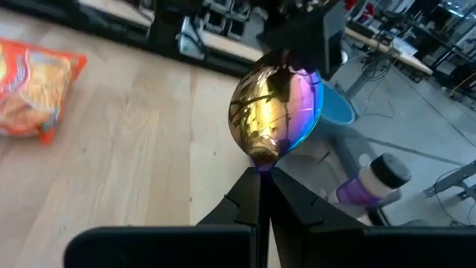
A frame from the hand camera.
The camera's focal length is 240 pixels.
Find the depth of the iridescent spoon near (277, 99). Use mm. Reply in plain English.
The iridescent spoon near (277, 99) is at a depth of 104mm.
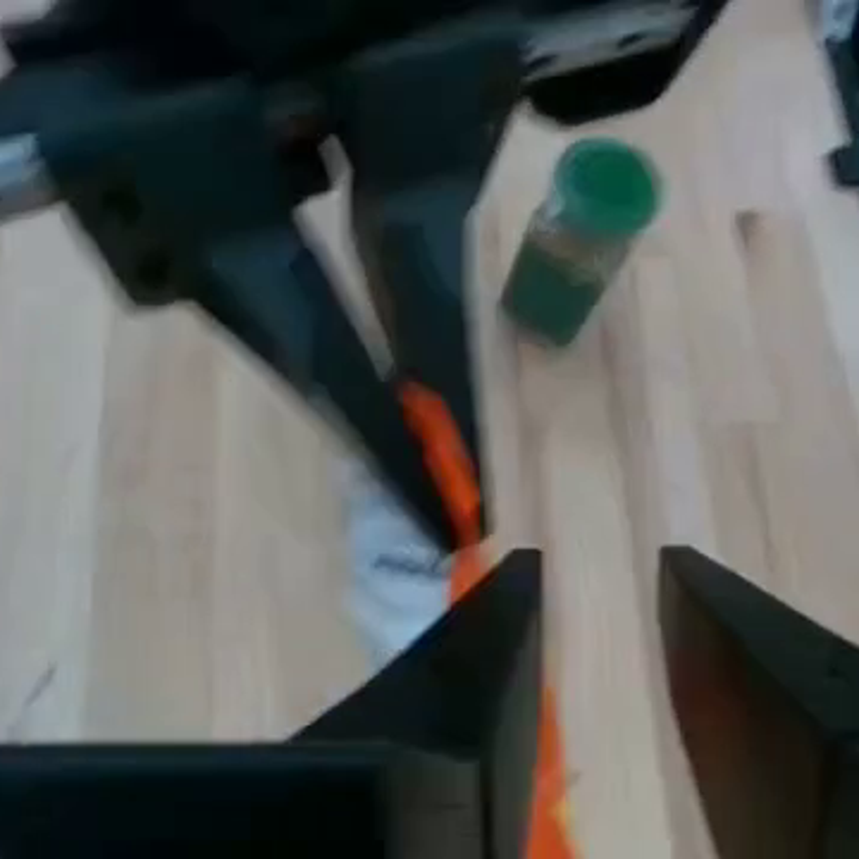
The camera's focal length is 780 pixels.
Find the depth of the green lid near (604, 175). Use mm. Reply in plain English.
The green lid near (604, 175) is at a depth of 304mm.
